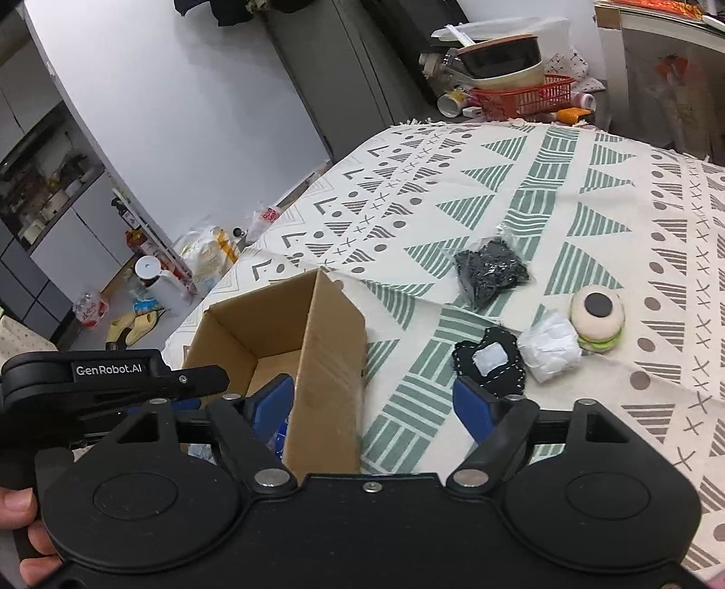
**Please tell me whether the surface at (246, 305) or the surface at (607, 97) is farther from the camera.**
the surface at (607, 97)

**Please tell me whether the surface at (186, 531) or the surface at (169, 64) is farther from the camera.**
the surface at (169, 64)

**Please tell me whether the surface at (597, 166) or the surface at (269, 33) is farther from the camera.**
the surface at (269, 33)

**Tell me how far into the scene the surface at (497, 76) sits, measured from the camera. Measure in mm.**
474 mm

